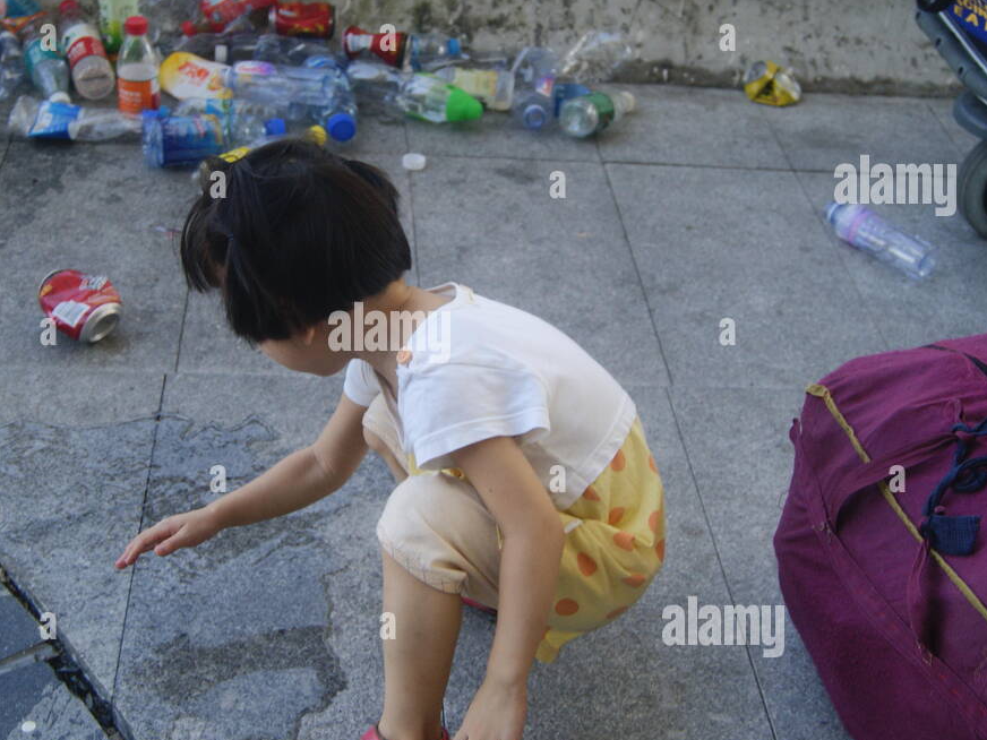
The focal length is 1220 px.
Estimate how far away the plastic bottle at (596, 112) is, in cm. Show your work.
Endpoints: (558, 126), (635, 100)
Actual size ≈ 28.7 cm
Size in pixels = sqrt((635 - 558)^2 + (126 - 100)^2) = 81 px
Depth = focal length * actual size / size in pixels = 1220 * 28.7 / 81 = 432.3 cm
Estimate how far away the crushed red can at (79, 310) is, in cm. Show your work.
Endpoints: (38, 304), (122, 304)
Actual size ≈ 21.9 cm
Size in pixels = 122 - 38 = 84 px
Depth = focal length * actual size / size in pixels = 1220 * 21.9 / 84 = 318.1 cm
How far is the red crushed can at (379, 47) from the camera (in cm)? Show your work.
Endpoints: (343, 37), (406, 50)
Actual size ≈ 24.0 cm
Size in pixels = sqrt((406 - 343)^2 + (50 - 37)^2) = 64 px
Depth = focal length * actual size / size in pixels = 1220 * 24.0 / 64 = 457.5 cm
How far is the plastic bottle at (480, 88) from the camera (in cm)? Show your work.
Endpoints: (434, 74), (513, 79)
Actual size ≈ 29.1 cm
Size in pixels = sqrt((513 - 434)^2 + (79 - 74)^2) = 79 px
Depth = focal length * actual size / size in pixels = 1220 * 29.1 / 79 = 449.4 cm
